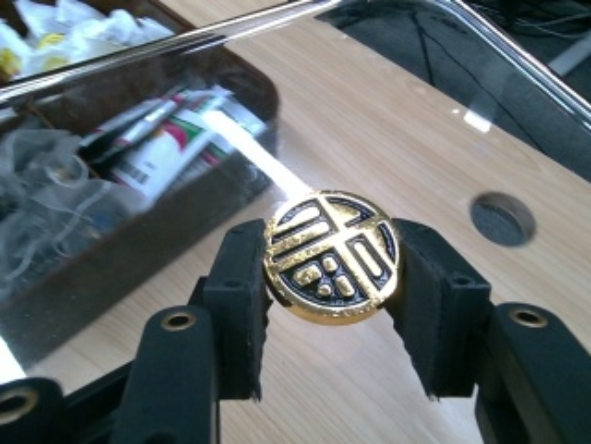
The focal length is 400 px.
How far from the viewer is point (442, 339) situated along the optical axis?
2.92 inches

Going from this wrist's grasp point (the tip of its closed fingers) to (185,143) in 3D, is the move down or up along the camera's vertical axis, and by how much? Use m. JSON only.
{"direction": "up", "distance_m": 0.056}

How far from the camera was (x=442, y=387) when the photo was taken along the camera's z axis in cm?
7.7

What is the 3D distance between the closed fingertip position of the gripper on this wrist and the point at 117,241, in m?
0.141

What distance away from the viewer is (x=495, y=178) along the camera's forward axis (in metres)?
0.321

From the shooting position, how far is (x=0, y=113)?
25.5cm

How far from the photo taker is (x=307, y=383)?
23.0 centimetres

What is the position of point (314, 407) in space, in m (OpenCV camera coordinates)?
(0.011, 0.104, 0.224)

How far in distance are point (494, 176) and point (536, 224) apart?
49 mm

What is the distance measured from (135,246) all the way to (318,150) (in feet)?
0.542

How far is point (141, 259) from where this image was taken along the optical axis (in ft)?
0.777

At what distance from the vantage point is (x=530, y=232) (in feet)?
0.971

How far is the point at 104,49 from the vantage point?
0.299 metres

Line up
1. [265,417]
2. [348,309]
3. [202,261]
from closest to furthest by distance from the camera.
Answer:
[348,309] → [265,417] → [202,261]

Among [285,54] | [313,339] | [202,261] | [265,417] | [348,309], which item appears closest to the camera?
[348,309]

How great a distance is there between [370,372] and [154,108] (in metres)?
0.217

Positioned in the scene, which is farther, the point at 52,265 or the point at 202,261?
the point at 202,261

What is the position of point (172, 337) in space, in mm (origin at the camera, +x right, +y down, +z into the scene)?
(-20, 18, 64)

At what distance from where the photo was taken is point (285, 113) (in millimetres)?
346

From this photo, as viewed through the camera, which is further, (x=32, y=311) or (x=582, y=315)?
(x=582, y=315)

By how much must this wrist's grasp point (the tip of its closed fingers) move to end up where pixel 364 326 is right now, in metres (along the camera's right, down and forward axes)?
(0.035, 0.058, 0.138)

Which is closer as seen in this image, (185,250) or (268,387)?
(268,387)

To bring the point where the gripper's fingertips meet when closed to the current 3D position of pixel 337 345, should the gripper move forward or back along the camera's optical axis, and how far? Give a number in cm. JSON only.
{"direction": "forward", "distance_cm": 13.1}

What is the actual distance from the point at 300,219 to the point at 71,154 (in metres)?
0.199

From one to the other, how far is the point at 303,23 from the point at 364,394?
364 mm

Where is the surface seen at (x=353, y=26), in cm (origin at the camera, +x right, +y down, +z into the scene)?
(22.5, -75.6, 155.3)

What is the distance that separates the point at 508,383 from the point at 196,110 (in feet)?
0.855
